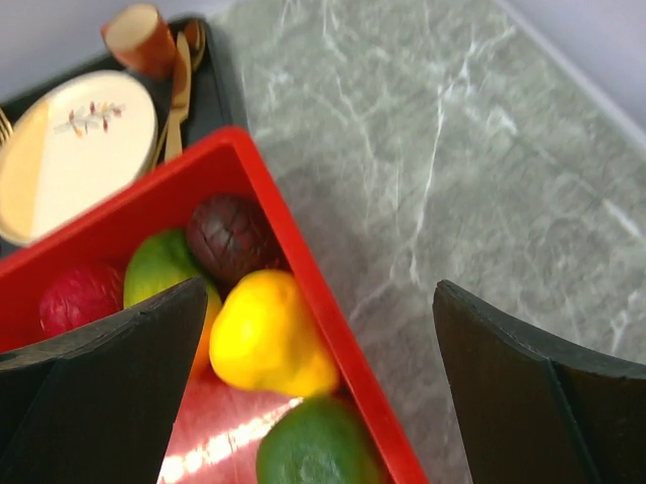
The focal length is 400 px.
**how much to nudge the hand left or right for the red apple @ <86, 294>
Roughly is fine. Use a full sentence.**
The sideways correction needed to align the end effector with the red apple @ <86, 294> is 0.17 metres left.

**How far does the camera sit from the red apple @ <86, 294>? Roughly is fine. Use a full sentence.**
From the viewpoint of this photo, the red apple @ <86, 294> is 0.28 metres away.

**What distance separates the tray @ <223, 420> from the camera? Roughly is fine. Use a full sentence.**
From where the picture was taken, the tray @ <223, 420> is about 0.28 metres away.

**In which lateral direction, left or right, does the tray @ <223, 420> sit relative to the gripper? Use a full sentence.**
With the gripper as reference, the tray @ <223, 420> sits to the left.

